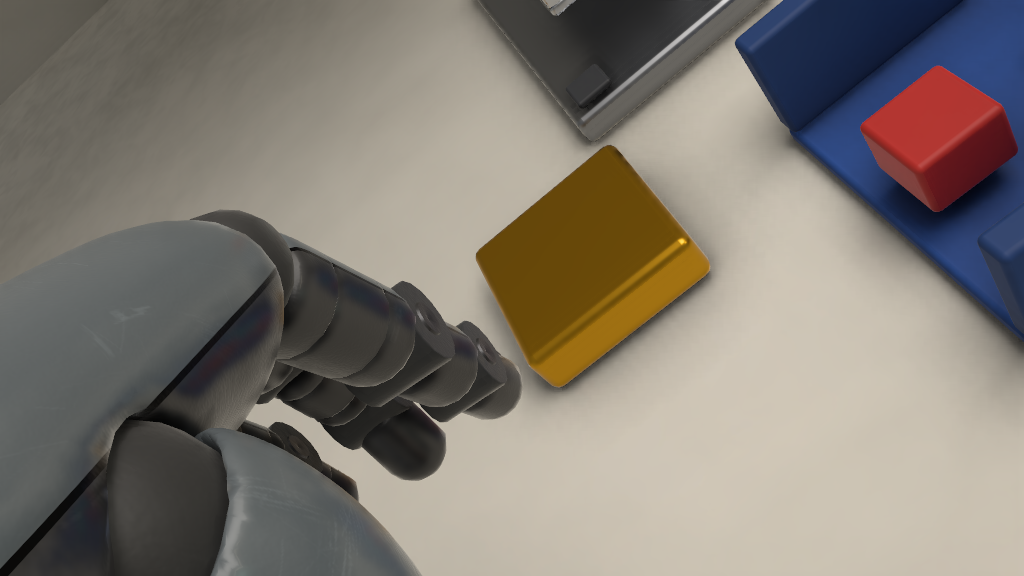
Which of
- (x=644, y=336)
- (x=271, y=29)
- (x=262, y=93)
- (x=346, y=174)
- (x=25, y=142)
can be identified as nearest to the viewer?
(x=644, y=336)

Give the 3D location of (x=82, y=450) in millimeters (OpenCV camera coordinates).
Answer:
(-35, 13, 77)

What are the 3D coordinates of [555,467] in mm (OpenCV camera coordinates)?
(21, 86, 457)

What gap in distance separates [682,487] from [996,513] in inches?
4.86

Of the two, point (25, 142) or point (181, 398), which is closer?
point (181, 398)

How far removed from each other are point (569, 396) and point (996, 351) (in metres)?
0.194

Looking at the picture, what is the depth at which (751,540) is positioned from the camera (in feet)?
1.246

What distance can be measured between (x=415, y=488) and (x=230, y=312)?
408mm

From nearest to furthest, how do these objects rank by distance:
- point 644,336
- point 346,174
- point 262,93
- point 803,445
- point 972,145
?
1. point 972,145
2. point 803,445
3. point 644,336
4. point 346,174
5. point 262,93

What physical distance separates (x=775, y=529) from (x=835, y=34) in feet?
0.737

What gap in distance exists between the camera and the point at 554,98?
0.619 meters

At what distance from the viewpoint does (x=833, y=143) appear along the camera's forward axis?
45.1cm

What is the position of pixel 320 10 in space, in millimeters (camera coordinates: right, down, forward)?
(-185, -268, 920)

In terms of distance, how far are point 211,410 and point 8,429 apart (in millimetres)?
29

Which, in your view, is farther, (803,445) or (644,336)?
(644,336)

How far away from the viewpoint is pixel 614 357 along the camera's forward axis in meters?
0.472

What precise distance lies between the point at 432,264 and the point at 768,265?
0.748 ft

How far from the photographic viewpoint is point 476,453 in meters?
0.491

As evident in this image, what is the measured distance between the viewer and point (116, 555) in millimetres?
77

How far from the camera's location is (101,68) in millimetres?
1236

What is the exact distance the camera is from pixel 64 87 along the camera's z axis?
4.227ft

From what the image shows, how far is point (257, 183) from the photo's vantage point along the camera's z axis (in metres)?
0.801

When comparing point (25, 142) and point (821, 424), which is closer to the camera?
point (821, 424)
